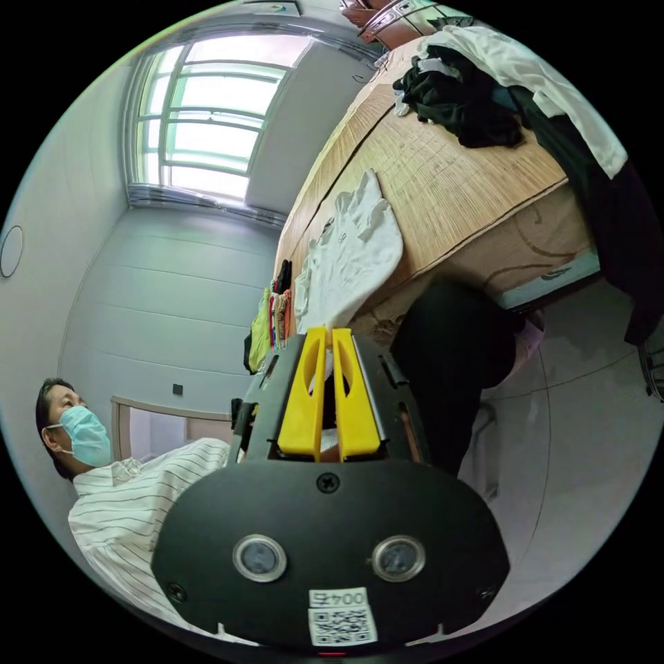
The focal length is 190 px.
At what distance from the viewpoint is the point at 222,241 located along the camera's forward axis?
2156 mm

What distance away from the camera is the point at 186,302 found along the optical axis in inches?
70.30

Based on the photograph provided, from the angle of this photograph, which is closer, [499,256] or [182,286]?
[499,256]

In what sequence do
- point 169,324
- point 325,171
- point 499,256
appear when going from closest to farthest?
point 499,256 < point 325,171 < point 169,324

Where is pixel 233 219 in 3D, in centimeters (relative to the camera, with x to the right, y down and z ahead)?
(-148.0, -175.2, 229.5)

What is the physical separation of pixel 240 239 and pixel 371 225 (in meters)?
2.591

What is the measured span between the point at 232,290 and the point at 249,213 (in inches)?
47.81

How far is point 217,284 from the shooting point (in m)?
2.020

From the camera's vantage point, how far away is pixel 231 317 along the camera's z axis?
2.023 metres

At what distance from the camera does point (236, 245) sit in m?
2.250

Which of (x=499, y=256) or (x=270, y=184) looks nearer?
(x=499, y=256)

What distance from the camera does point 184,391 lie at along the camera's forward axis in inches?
62.27

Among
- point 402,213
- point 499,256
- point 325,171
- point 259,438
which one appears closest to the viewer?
point 259,438

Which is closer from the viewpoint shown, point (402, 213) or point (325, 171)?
point (402, 213)

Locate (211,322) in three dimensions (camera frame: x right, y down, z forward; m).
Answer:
(-1.368, -0.183, 1.892)

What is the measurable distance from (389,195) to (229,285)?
223.3cm

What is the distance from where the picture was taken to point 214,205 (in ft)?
6.526

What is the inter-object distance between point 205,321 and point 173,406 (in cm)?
97.3

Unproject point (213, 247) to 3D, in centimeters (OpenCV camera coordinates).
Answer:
(-158.3, -120.1, 207.5)

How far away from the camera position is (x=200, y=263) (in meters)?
1.952

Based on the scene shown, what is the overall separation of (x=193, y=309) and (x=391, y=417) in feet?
7.856

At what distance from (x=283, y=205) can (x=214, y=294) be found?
1.559m

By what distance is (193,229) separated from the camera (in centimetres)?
196.0
